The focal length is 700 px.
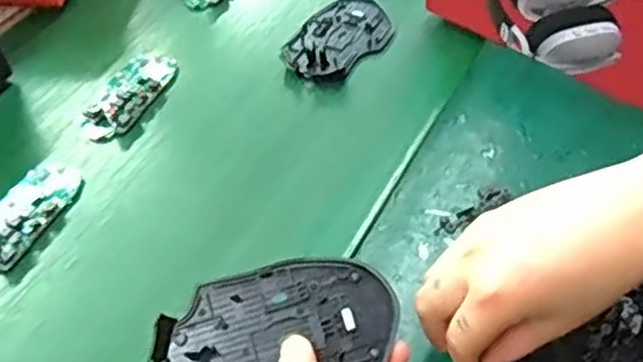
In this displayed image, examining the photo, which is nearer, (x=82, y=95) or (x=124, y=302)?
(x=124, y=302)

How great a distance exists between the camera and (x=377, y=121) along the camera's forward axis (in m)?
0.53

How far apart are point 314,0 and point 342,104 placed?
0.14 m

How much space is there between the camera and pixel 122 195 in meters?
0.50

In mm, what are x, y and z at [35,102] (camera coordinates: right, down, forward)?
(-241, -66, 592)

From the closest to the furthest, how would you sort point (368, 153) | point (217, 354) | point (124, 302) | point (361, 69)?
point (217, 354) < point (124, 302) < point (368, 153) < point (361, 69)

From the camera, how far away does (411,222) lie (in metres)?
0.46

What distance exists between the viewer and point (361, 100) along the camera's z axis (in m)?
0.55

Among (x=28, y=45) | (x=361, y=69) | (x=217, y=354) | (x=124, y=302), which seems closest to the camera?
(x=217, y=354)

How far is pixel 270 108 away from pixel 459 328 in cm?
27.4

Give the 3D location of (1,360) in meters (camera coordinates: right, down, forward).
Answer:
(-0.195, 0.109, 0.429)

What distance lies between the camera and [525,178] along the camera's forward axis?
1.577 ft

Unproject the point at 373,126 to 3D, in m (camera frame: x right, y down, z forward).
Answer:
(0.040, -0.041, 0.530)

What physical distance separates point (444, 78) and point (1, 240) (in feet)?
1.13

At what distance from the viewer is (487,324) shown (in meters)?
0.33

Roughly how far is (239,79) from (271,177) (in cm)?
10.6

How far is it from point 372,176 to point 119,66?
25.5cm

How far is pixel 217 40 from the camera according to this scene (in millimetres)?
605

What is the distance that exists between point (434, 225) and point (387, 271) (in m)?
0.05

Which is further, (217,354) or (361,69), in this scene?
(361,69)

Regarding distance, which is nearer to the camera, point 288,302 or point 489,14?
point 288,302

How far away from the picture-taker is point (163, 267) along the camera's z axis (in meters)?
0.47

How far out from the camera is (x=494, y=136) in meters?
0.51
